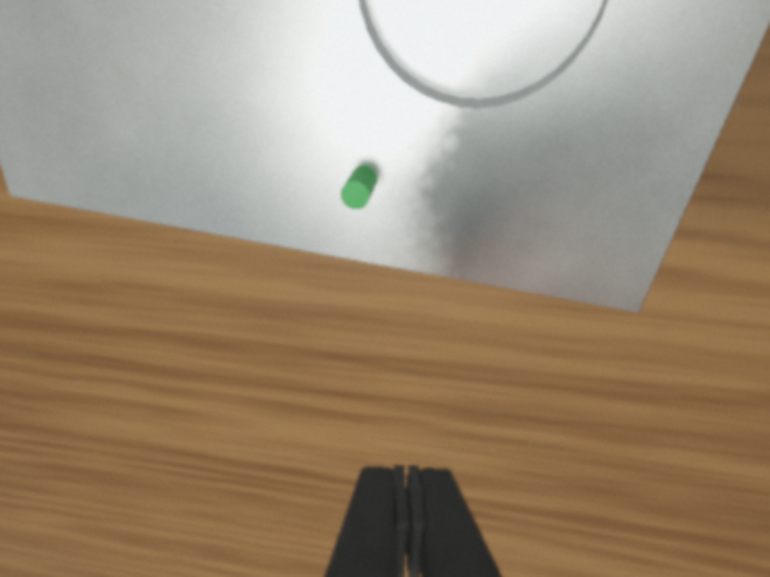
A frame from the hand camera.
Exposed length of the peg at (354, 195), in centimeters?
0.9
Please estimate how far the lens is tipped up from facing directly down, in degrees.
35
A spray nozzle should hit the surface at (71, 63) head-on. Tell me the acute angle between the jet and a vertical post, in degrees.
0
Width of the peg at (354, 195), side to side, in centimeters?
0.7
